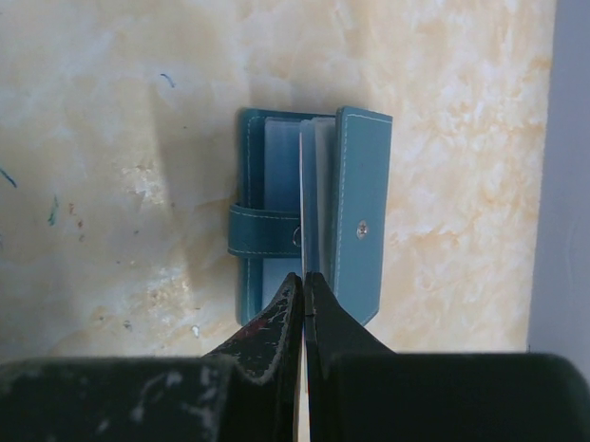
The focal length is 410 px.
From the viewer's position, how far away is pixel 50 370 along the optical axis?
1.33 inches

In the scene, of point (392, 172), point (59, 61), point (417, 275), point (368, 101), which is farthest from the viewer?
point (417, 275)

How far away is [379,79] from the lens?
224 mm

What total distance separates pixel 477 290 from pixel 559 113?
0.570 ft

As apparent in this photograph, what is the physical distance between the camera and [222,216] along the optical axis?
0.19 metres

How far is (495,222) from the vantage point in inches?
12.42

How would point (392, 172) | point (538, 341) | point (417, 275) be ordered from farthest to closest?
1. point (538, 341)
2. point (417, 275)
3. point (392, 172)

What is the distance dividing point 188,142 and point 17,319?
90 millimetres

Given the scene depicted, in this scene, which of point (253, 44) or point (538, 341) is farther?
point (538, 341)

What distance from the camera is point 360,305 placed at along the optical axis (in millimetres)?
199

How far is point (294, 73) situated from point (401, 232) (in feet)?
0.39

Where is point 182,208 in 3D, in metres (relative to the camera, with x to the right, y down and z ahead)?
(-0.047, -0.005, 0.177)

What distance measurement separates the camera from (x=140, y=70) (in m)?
0.16

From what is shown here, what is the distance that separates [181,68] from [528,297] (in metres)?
0.36

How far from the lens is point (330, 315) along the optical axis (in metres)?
0.10

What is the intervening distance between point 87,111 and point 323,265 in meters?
0.11

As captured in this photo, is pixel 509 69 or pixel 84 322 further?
pixel 509 69

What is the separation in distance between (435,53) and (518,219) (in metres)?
0.17

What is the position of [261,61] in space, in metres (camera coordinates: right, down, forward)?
(-0.015, -0.071, 0.184)

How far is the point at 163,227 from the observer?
17.4 cm

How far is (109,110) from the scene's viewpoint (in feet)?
0.51

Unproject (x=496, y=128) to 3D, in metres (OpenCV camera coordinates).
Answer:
(0.149, -0.068, 0.294)

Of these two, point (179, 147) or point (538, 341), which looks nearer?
point (179, 147)
